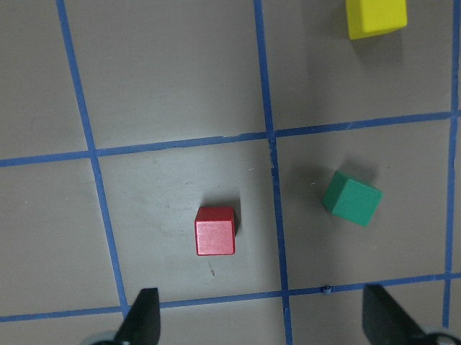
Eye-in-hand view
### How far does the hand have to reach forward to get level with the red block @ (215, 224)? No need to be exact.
0.25 m

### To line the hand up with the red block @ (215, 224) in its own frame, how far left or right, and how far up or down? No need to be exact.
left by 0.04 m, down by 0.03 m

